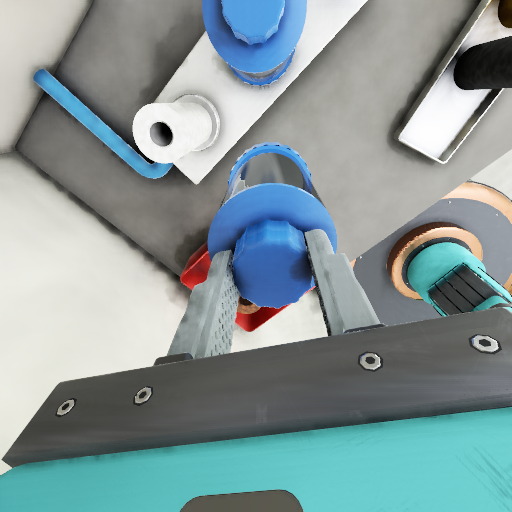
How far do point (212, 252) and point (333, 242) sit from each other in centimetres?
7.1

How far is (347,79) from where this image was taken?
377 millimetres

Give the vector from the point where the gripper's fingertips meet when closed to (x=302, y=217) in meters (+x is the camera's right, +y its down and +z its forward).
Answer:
(0.017, -0.021, -0.003)

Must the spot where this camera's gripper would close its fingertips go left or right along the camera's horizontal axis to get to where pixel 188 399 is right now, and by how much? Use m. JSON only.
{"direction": "left", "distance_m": 0.023}

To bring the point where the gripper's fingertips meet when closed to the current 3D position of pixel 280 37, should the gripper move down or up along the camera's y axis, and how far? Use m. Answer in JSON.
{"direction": "up", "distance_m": 0.162}

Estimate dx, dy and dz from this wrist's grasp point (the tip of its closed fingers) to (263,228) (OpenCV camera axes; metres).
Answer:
(-0.005, -0.014, -0.013)

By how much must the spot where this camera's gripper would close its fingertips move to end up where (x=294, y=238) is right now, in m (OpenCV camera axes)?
(0.011, -0.009, -0.016)

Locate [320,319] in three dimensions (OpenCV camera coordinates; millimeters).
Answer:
(239, 235, 1026)

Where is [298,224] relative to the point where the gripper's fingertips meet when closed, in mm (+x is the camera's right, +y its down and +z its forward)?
(15, -17, -2)

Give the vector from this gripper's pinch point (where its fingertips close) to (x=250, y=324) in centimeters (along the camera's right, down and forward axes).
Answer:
(-1.9, 13.1, 37.8)

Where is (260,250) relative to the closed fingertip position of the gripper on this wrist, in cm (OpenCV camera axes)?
(-0.6, -0.3, -2.2)

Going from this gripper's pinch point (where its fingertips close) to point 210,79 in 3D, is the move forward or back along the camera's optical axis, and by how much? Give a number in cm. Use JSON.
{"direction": "forward", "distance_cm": 19.7}

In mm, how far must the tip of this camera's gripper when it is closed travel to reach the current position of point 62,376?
300

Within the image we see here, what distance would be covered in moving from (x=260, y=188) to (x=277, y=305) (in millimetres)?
62

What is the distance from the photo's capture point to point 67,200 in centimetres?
46.9

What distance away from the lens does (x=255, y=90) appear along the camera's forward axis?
35.3 cm

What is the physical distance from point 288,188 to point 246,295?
6.0 centimetres

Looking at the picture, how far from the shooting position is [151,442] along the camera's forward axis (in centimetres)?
5.3

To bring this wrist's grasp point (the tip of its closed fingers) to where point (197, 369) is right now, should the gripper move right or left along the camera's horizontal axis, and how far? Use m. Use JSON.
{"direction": "left", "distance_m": 0.022}

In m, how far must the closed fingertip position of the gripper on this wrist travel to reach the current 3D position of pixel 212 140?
0.274
